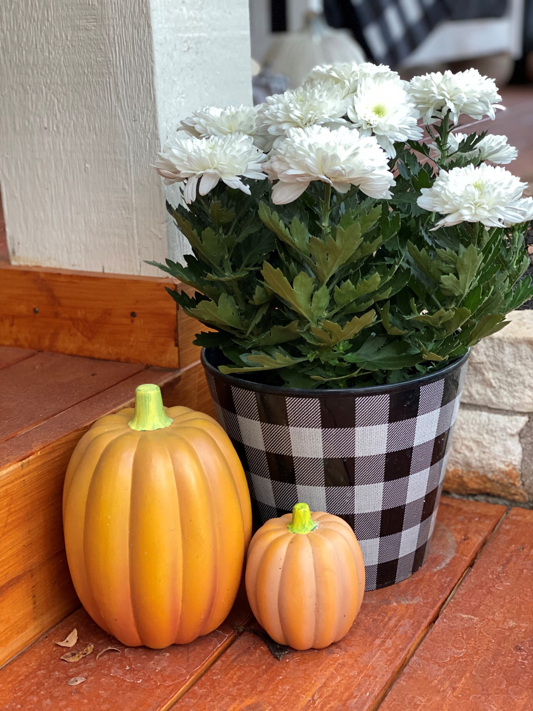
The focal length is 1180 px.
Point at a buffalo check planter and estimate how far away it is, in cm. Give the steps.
Pixel: (349, 456)
Edges: (215, 404), (440, 490)
Size in pixels = √((440 - 215)² + (490 - 404)²) = 241 px
Physical size ≈ 22.8 cm
Distance = focal length · physical size / size in pixels = 1180 · 22.8 / 241 = 111.6 cm
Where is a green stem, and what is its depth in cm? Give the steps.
Pixel: (326, 210)
Edges: (324, 238), (327, 183)
Size in pixels = √((327 - 324)² + (238 - 183)²) = 55 px
Physical size ≈ 4.7 cm
Distance = focal length · physical size / size in pixels = 1180 · 4.7 / 55 = 100.8 cm
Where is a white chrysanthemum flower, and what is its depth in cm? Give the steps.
Pixel: (328, 163)
Edges: (266, 163), (386, 164)
Size in pixels = √((386 - 266)² + (164 - 163)²) = 120 px
Physical size ≈ 9.9 cm
Distance = focal length · physical size / size in pixels = 1180 · 9.9 / 120 = 97.3 cm
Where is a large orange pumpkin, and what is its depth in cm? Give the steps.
Pixel: (157, 523)
Edges: (151, 385), (159, 647)
Size in pixels = √((159 - 151)² + (647 - 385)²) = 262 px
Physical size ≈ 23.4 cm
Distance = focal length · physical size / size in pixels = 1180 · 23.4 / 262 = 105.4 cm
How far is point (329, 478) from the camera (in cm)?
111.0
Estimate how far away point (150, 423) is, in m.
1.069
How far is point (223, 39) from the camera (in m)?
1.325
